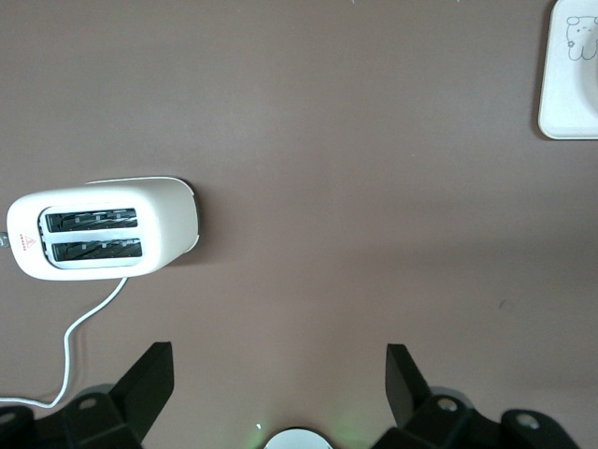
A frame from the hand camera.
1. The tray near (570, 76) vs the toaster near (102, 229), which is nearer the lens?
the toaster
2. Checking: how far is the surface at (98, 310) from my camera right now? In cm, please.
approximately 68.0 centimetres
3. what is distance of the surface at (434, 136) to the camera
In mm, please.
approximately 600 millimetres
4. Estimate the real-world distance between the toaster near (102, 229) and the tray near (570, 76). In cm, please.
approximately 74.8 centimetres
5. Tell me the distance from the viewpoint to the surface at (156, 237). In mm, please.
approximately 490 millimetres
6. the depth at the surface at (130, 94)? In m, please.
approximately 0.606 metres
